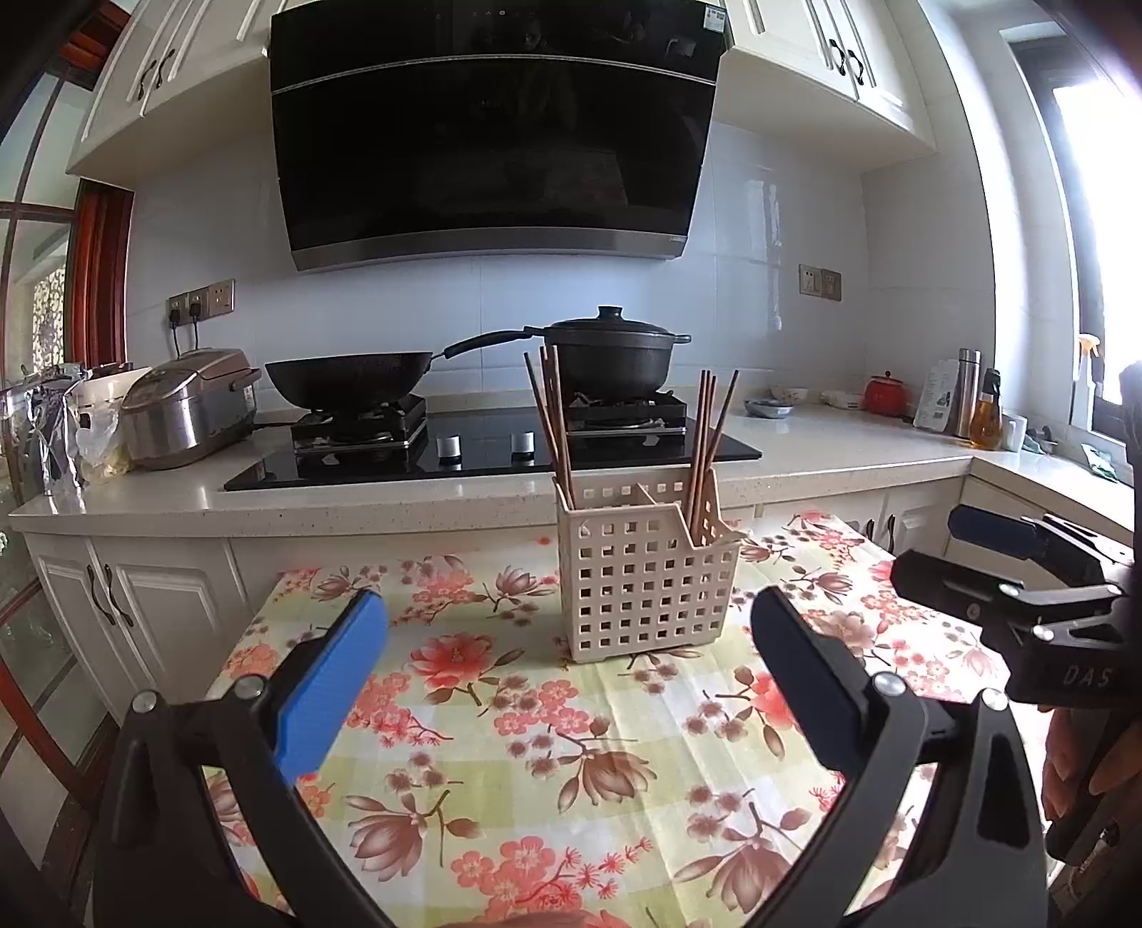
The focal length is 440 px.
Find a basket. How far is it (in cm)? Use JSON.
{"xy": [636, 581], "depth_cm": 33.5}
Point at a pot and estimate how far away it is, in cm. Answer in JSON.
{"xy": [886, 397], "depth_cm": 100.5}
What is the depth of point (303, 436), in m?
0.637
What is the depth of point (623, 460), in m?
0.599
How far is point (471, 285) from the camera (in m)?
0.961
